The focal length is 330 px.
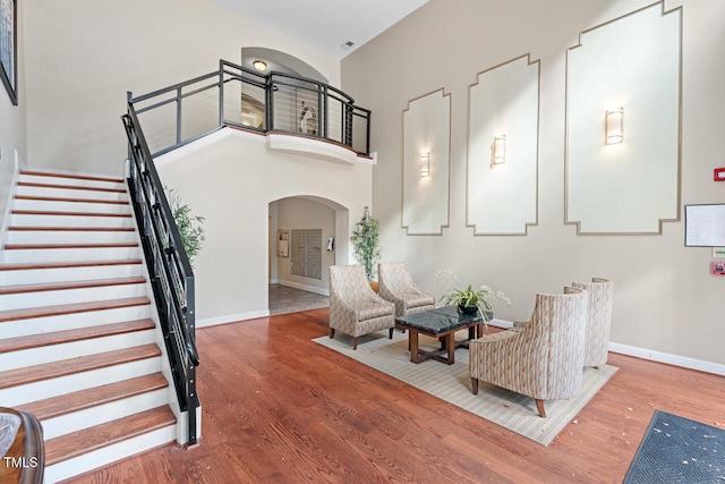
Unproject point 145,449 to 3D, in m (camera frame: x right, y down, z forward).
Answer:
(-1.38, 1.32, 2.12)

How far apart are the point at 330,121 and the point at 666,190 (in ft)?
21.6

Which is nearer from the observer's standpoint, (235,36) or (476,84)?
(476,84)

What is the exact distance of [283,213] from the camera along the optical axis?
30.7 ft

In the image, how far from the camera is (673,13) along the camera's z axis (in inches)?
142

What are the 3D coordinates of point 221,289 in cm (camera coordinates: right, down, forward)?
(-218, 74, 515)

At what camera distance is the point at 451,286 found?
5766 millimetres

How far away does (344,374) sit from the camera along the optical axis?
337 centimetres

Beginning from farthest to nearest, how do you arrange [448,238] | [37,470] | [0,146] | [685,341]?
[448,238]
[685,341]
[0,146]
[37,470]

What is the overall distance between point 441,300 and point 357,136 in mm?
4211

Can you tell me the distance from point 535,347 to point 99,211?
15.2ft

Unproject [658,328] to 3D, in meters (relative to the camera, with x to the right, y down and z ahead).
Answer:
(3.29, 0.96, 3.70)

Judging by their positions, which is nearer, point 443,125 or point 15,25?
point 15,25

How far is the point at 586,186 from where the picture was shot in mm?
4211

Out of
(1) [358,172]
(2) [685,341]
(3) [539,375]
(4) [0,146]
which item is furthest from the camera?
(1) [358,172]

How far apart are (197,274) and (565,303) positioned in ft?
15.2

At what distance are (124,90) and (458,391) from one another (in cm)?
676

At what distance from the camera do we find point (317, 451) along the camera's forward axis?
217 centimetres

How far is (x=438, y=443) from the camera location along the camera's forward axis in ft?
7.41

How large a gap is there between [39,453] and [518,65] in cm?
592

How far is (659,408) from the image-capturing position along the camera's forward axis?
272cm

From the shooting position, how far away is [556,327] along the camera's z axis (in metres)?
2.41

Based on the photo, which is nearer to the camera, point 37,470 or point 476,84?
point 37,470
